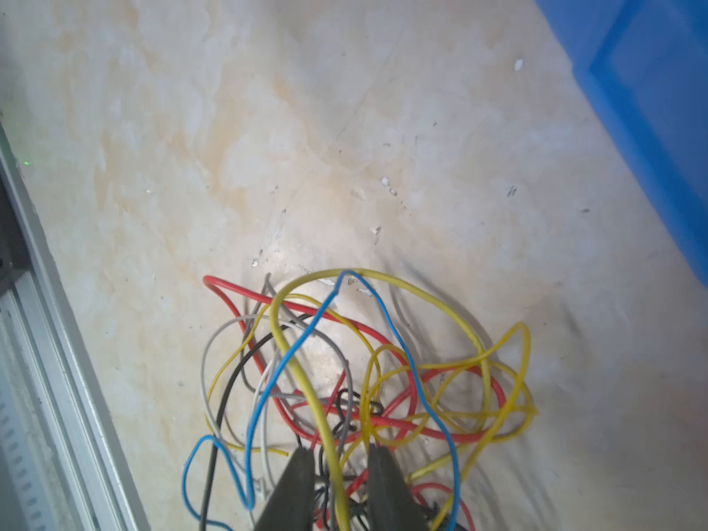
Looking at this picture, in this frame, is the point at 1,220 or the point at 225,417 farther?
the point at 1,220

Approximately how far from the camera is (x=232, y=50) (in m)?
0.167

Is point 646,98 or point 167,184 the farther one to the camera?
point 167,184

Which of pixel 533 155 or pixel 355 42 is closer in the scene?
pixel 533 155

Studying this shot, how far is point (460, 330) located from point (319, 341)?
69mm

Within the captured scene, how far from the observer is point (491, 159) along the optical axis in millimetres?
129

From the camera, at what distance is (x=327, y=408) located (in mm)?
148

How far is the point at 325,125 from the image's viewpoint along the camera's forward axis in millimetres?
151

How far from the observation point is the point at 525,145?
12.5cm

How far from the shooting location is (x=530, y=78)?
0.125m

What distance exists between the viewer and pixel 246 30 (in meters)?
0.164

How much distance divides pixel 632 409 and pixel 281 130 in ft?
0.623

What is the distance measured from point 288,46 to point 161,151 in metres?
0.099

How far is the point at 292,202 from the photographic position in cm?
15.7

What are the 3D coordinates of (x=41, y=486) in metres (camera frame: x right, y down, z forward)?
(-0.261, 0.172, 0.226)

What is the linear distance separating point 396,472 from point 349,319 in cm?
7.4

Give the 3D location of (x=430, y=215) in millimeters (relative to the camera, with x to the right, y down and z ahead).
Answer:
(34, -20, 136)
